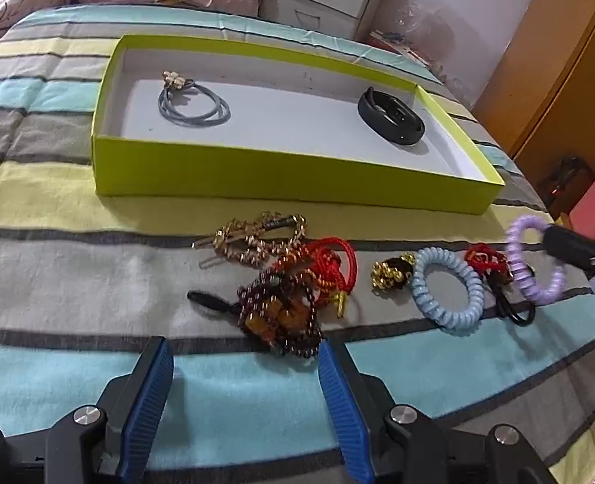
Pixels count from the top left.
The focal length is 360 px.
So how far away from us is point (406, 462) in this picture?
Depth: 6.4 cm.
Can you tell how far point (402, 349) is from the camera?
16.2 cm, roughly.
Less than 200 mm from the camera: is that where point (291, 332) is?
yes
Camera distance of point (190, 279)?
14.9 cm or so.
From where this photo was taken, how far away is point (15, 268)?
Around 11.8 cm.
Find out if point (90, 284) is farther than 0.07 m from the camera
yes
